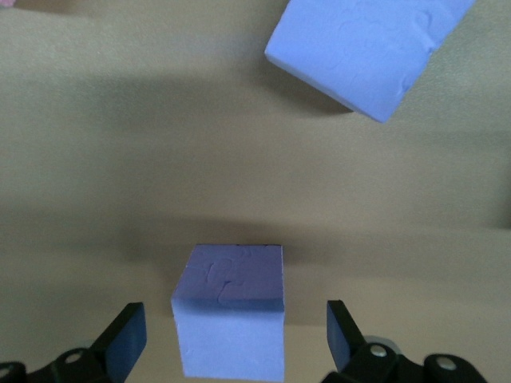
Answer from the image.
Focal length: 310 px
The distance between the lens and the purple block seen at x=227, y=297 is 16 centimetres.
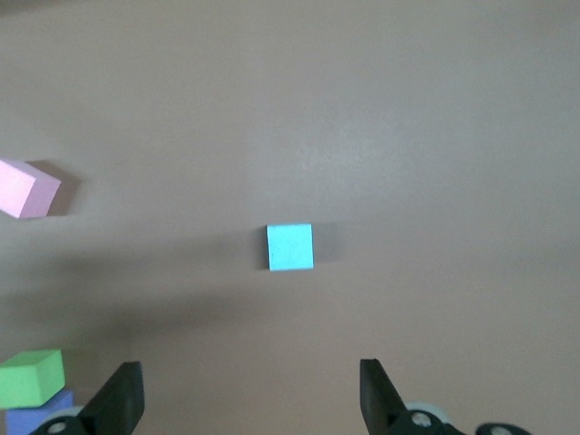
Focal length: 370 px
The distance between the lens and the light blue cube seen at x=290, y=240 is 49 centimetres.
